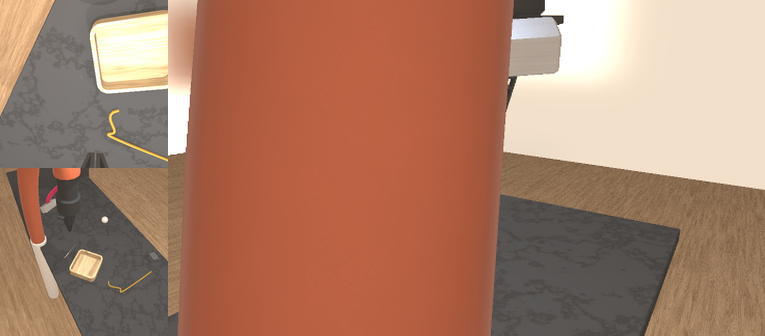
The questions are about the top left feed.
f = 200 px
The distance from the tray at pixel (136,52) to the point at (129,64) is three centimetres.
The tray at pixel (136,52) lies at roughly thirty-six centimetres from the camera.
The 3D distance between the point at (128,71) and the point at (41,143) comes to thirty centimetres.
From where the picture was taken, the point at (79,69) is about forty centimetres away.
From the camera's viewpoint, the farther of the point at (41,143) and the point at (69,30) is the point at (41,143).
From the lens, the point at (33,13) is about one hundred five centimetres away.
